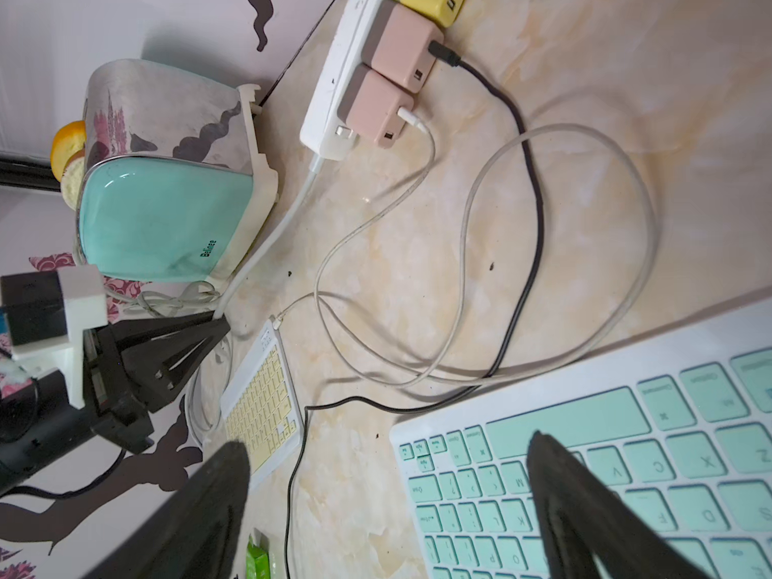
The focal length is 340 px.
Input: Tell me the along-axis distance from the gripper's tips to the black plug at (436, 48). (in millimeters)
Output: approx. 220 millimeters
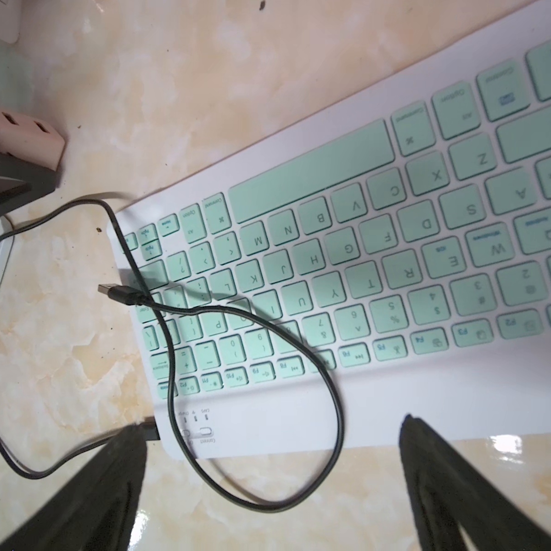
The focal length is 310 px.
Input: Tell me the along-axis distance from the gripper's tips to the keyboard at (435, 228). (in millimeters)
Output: approx. 68 millimeters
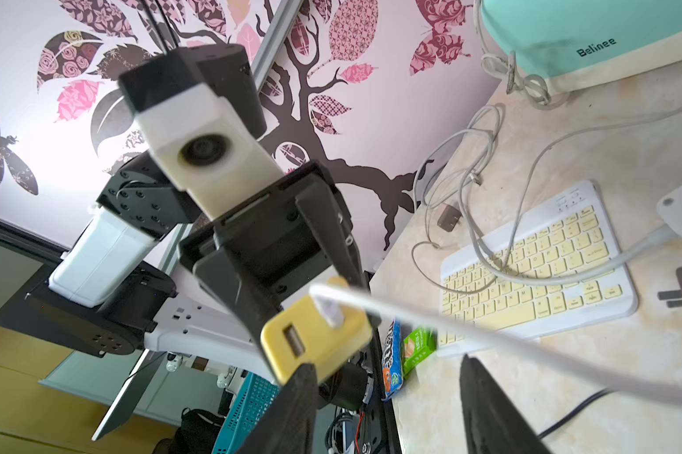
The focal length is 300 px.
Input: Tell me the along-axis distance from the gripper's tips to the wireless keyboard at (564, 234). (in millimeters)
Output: approx. 226 millimeters
